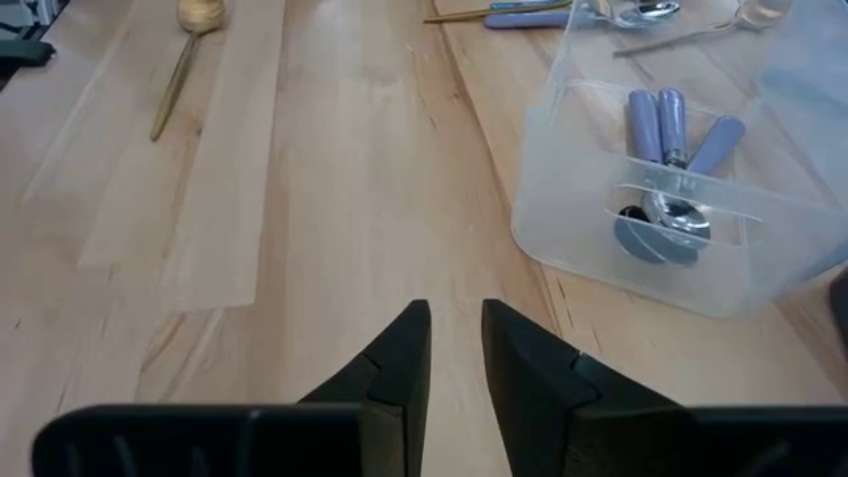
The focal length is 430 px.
Input: How far off is the gold spoon at x=199, y=21 from whoever took this picture? Use centimeters. No need to be exact. Number only.
Output: 35
Input: Quick one: in the hand's frame, is the gold spoon at x=199, y=21 up or down from the tool line, and how far? Use centimeters. No need to be exact.
Output: 10 up
Input: What's the left-right separation from the fingertips to the gold spoon at x=199, y=21? Use centimeters. No need to be exact.
Output: 20 to the left
